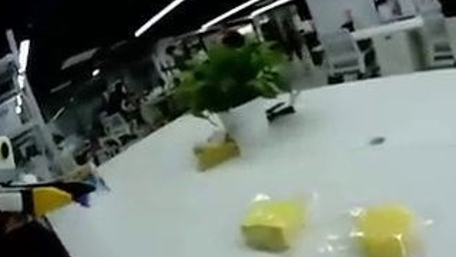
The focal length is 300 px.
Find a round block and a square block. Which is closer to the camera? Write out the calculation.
Round block: at (386, 232), depth ≈ 33.3 cm
Square block: at (275, 223), depth ≈ 43.9 cm
Comparison: 33.3 < 43.9
Closer: round block
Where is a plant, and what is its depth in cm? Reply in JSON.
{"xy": [230, 84], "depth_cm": 85.5}
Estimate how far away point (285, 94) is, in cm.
135.4
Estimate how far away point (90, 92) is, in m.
5.12
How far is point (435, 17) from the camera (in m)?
2.41
